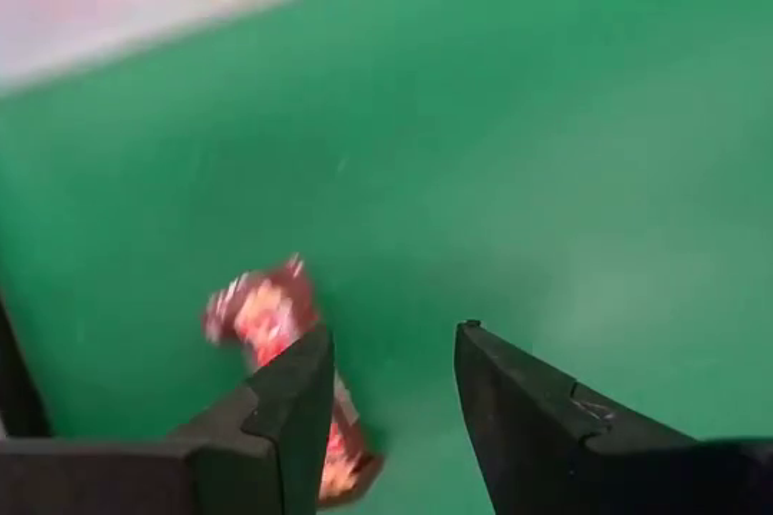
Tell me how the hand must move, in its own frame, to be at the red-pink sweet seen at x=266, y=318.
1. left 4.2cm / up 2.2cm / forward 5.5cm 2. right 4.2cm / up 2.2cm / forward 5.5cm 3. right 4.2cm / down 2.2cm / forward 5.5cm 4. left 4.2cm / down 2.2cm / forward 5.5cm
4.
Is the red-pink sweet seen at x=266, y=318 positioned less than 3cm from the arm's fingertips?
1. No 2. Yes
1.
